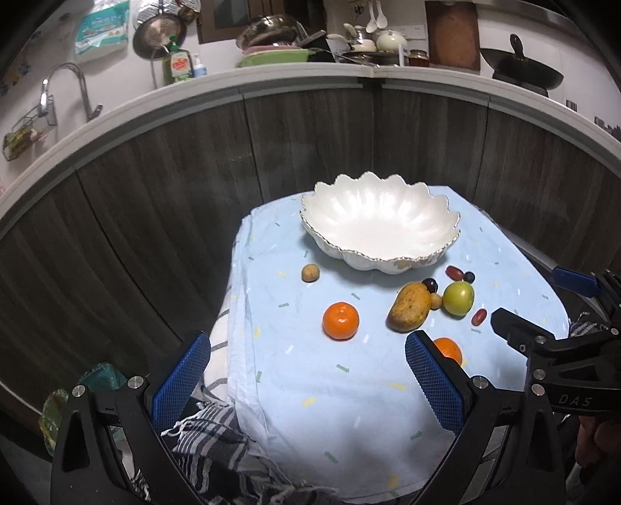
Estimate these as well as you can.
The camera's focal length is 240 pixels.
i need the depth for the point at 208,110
39.6 cm
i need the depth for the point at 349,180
48.7 cm
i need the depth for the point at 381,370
24.5 cm
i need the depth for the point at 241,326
30.5 cm
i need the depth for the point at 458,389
6.1 cm
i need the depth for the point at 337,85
53.3 cm
